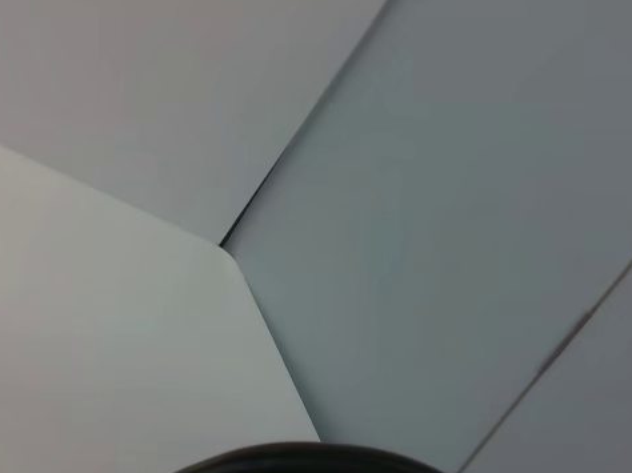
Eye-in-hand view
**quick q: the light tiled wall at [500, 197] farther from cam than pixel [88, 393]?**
yes

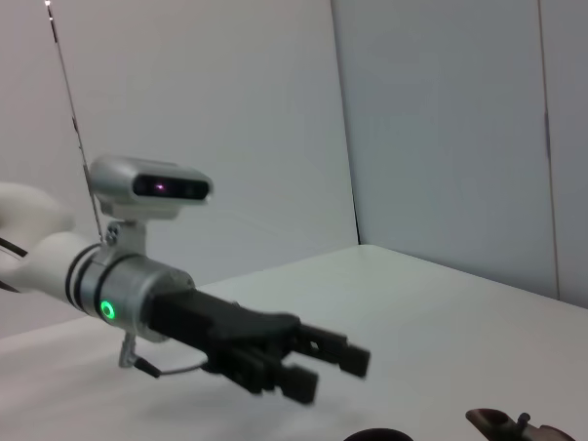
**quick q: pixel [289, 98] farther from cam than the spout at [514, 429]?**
yes

